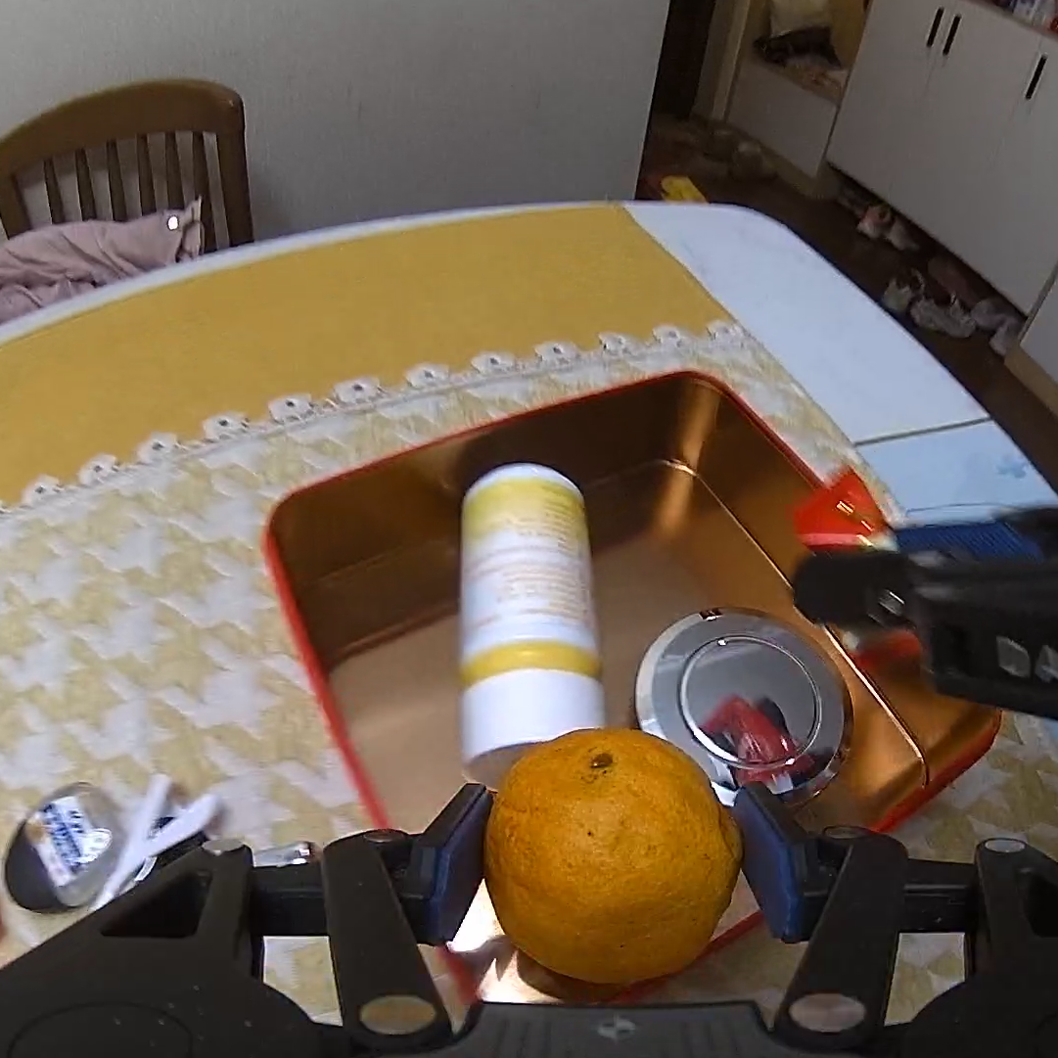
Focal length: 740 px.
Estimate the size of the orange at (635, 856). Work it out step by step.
True size ≈ 4.7 cm
Edges: (484, 856), (740, 856)
Size in the image = 740 - 484 = 256 px
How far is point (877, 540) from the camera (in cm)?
17.7
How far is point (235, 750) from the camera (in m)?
0.234
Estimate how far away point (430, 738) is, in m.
0.245
